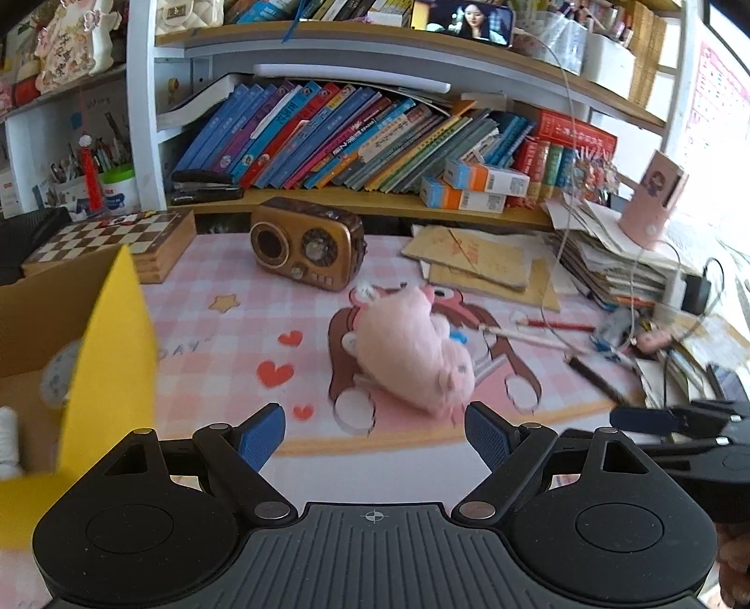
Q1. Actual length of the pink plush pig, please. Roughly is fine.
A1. 109 millimetres

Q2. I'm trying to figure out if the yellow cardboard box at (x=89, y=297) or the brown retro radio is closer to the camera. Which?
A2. the yellow cardboard box

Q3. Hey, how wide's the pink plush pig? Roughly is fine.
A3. 71 millimetres

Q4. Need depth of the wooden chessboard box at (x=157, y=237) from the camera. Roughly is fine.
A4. 391 millimetres

